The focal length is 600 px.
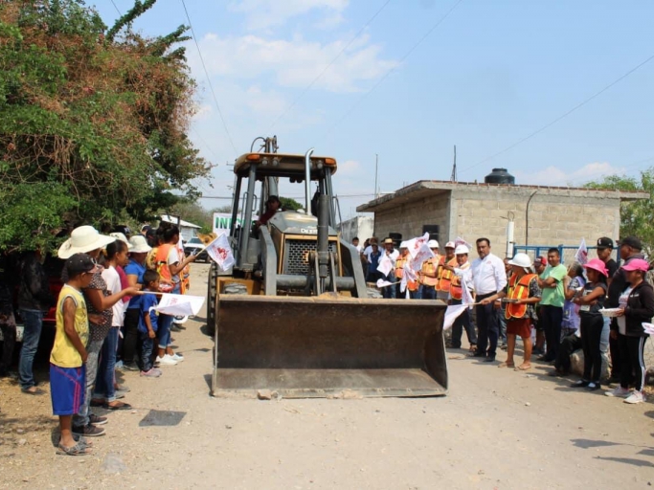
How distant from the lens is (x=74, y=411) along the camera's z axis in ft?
14.7

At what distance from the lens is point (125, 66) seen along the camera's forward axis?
969cm

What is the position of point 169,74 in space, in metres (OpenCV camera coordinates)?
(-2.87, -3.10, 10.85)

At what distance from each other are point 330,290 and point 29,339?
3269mm

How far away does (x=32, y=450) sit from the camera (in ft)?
14.8

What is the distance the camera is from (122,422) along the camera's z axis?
207 inches

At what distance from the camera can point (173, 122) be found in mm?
11751

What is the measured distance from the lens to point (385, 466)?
436cm

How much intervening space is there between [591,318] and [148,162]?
19.7 feet

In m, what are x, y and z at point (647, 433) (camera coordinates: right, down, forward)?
(2.97, 1.74, 5.54)

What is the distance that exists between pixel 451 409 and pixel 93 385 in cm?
333

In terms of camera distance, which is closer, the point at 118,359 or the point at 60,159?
the point at 60,159

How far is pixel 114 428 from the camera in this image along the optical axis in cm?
509

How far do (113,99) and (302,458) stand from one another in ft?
16.4

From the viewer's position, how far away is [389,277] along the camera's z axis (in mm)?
14230

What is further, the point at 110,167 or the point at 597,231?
the point at 597,231

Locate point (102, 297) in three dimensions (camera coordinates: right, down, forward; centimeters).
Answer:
(-184, 43, 490)

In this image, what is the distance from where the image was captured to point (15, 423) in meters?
5.11

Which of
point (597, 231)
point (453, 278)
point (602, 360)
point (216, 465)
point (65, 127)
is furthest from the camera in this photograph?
point (597, 231)

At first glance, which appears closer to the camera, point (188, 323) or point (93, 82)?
point (93, 82)

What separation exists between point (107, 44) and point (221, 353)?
6.06 metres

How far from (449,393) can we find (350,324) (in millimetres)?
1276

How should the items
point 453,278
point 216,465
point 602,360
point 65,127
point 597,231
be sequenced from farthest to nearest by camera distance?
point 597,231
point 453,278
point 602,360
point 65,127
point 216,465
